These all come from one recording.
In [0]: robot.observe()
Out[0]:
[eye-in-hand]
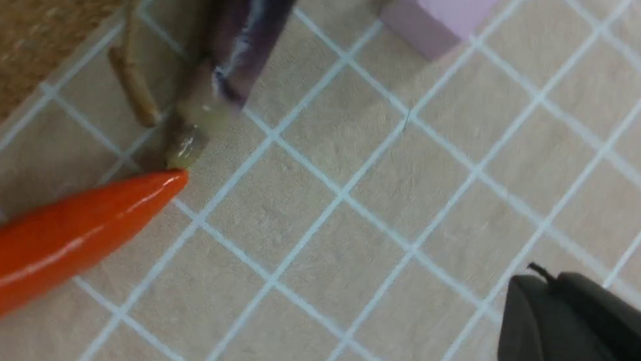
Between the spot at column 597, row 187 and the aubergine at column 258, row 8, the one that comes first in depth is the aubergine at column 258, row 8.
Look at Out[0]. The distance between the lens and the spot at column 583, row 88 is 10.5 inches.
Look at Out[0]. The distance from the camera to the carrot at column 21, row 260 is 8.2 inches.
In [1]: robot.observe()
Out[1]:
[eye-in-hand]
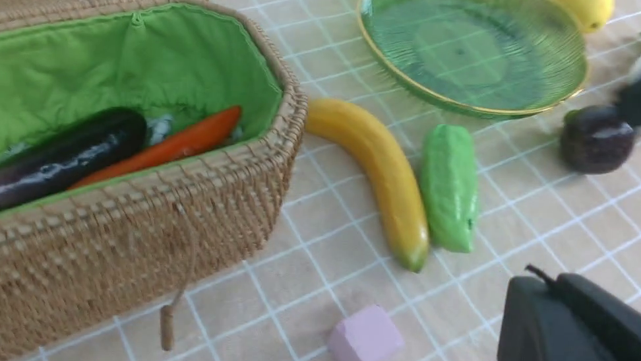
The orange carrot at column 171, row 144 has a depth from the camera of 16.6 inches.
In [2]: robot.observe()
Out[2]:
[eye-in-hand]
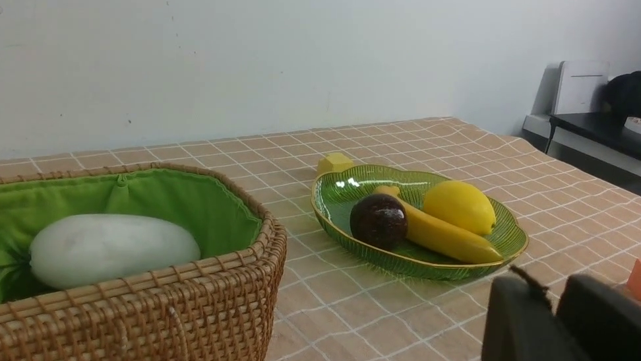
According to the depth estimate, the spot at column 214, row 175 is 18.5 inches from the camera.
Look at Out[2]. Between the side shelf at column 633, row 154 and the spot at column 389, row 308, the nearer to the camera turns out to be the spot at column 389, row 308.
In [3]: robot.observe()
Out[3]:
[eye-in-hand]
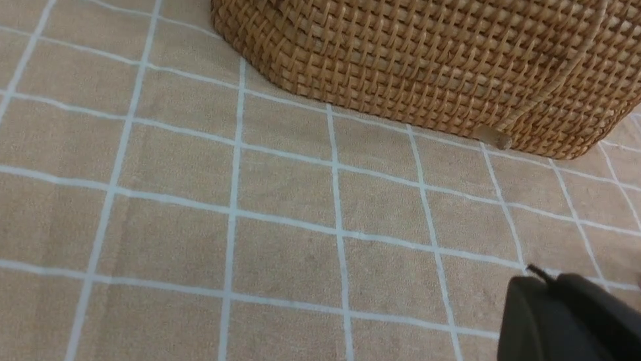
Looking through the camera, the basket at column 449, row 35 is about 11.2 inches away.
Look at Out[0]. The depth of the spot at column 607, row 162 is 10.4 inches.
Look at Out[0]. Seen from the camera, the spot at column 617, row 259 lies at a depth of 10.2 inches.
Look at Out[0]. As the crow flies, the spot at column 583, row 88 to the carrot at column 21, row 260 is 9.4 inches.
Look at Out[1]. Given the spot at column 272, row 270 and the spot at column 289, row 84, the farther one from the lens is the spot at column 272, row 270.
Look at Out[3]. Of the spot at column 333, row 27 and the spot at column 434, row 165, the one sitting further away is the spot at column 434, row 165.
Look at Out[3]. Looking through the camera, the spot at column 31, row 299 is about 7.7 inches away.
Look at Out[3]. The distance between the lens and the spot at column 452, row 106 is 12.7 inches.
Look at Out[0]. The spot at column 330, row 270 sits 9.8 inches from the camera.
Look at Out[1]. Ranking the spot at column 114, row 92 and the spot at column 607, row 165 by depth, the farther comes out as the spot at column 607, row 165.
